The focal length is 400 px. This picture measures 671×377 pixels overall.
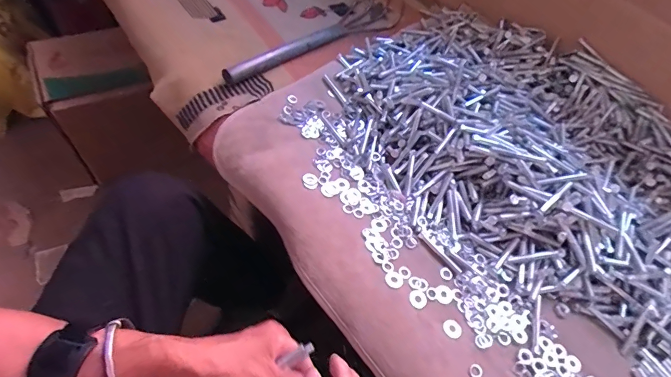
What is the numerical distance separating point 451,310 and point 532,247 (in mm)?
116

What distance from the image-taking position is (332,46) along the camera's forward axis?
59.8cm

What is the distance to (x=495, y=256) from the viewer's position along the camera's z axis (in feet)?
1.39

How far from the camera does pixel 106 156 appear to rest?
89.8 centimetres

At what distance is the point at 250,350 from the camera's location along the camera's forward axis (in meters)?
0.33

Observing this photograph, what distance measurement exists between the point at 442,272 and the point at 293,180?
18.6cm

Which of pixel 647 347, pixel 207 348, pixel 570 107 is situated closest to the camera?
pixel 207 348

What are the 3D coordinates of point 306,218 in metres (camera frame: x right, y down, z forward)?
(-0.030, 0.032, 0.419)

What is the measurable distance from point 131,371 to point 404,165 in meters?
0.33

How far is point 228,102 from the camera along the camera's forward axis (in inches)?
19.64

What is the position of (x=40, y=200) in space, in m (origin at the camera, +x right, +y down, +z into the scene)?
(-0.643, 0.026, 0.866)

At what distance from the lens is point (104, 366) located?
0.30 m

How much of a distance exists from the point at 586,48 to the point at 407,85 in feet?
0.94

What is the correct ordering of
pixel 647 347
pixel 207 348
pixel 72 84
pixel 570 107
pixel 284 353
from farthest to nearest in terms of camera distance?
pixel 72 84 > pixel 570 107 > pixel 647 347 > pixel 284 353 > pixel 207 348

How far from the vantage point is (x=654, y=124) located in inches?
20.44

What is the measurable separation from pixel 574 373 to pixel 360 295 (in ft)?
0.69

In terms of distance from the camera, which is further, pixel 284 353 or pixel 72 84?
pixel 72 84

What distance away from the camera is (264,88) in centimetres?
50.8

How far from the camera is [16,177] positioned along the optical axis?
2.892 ft

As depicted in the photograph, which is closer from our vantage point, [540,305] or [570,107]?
[540,305]

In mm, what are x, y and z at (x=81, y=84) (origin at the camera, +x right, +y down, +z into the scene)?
(-494, -202, 772)

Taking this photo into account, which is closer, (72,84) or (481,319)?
(481,319)

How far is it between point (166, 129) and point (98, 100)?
0.16 meters
